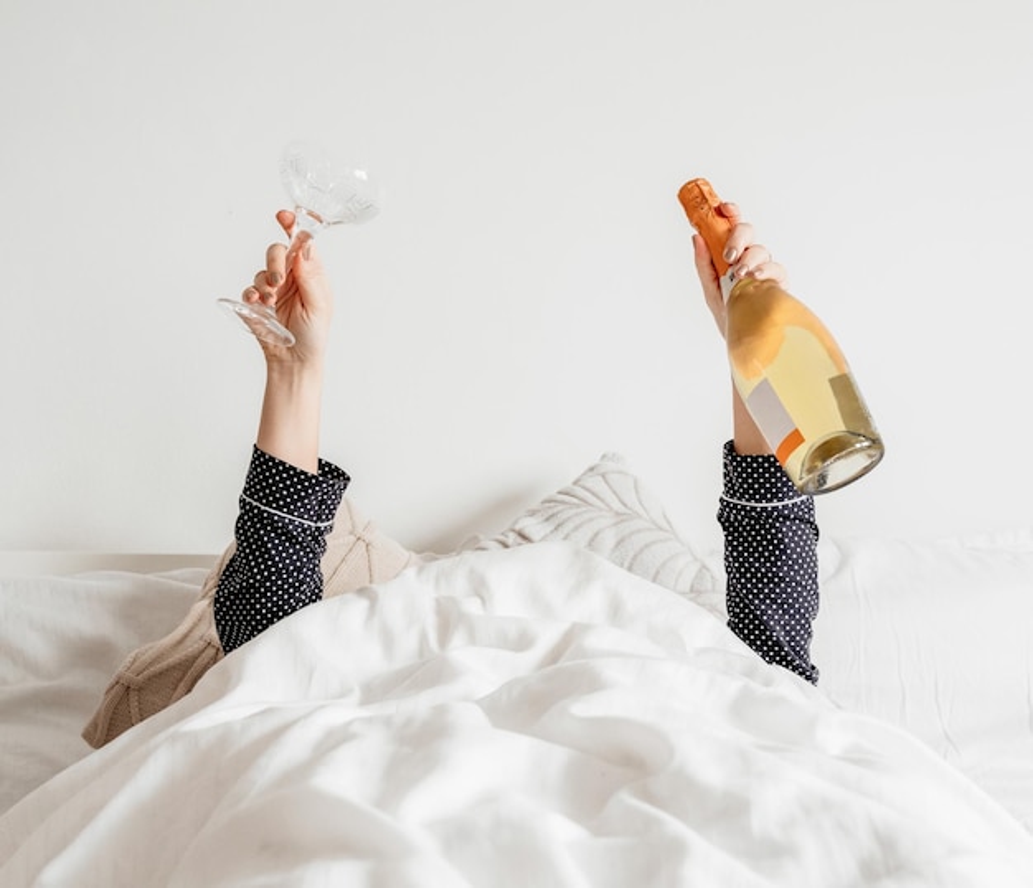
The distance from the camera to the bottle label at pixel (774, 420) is 5.1 feet.
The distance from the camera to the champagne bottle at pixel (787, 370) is 5.3 feet.
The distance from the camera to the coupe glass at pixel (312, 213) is 5.7 feet.
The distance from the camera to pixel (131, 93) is 7.4 feet.
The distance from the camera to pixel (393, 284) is 7.6 feet.
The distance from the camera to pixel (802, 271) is 7.8 feet.
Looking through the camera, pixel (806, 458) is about 5.0 feet away.
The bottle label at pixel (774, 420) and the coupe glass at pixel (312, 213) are 1.5 feet apart.
